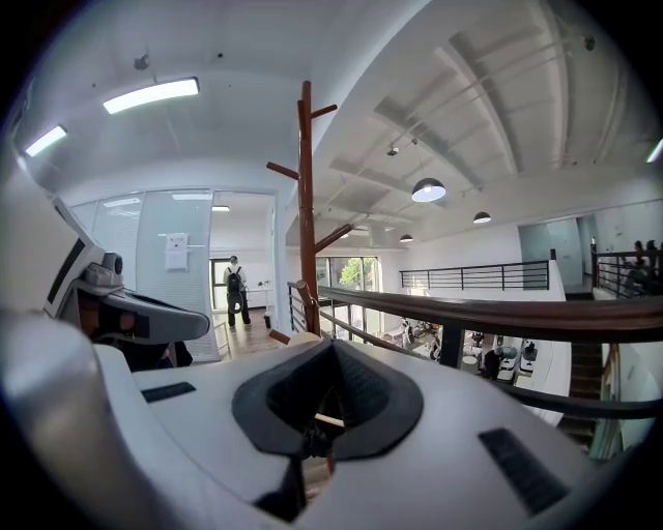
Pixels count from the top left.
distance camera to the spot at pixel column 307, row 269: 31.3 centimetres
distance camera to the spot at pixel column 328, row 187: 392.5 centimetres
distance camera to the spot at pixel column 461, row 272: 455.0 centimetres
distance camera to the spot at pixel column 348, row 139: 107.9 centimetres
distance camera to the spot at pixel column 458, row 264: 465.4 centimetres
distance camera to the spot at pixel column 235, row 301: 335.2 centimetres
